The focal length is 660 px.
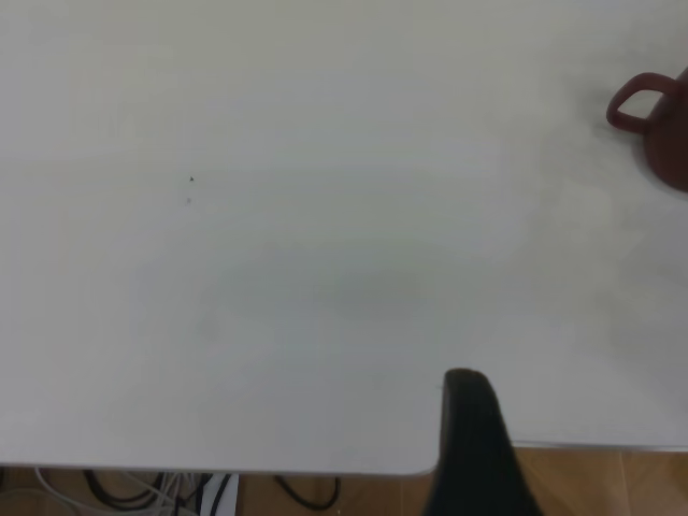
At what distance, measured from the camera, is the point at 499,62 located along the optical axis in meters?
0.609

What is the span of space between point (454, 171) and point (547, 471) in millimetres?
1082

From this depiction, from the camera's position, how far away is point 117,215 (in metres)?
0.547

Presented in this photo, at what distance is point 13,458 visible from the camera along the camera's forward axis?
46.9 centimetres

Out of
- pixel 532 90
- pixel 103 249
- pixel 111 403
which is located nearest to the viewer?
pixel 111 403

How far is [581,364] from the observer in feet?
1.622

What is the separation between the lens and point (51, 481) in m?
1.510

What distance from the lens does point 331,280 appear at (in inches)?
20.59

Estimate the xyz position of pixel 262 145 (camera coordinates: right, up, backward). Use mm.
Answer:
(-77, 105, -575)

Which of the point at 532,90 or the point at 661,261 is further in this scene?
the point at 532,90

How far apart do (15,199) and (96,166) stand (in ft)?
0.229

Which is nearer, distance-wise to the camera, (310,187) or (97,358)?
(97,358)

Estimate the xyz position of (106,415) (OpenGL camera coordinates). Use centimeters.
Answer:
(-17.7, -10.9, -48.1)

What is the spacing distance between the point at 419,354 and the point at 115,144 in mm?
318

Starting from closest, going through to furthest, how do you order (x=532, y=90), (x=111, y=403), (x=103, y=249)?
(x=111, y=403), (x=103, y=249), (x=532, y=90)

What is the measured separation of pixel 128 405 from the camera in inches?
19.05

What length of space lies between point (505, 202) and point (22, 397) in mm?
404

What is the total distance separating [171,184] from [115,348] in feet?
0.480

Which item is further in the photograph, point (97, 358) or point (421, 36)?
point (421, 36)

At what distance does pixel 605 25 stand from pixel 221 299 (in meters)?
0.438

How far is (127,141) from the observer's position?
577 millimetres

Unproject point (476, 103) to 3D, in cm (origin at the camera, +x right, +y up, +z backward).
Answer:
(11.2, 14.5, -59.1)

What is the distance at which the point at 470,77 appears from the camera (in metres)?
0.602
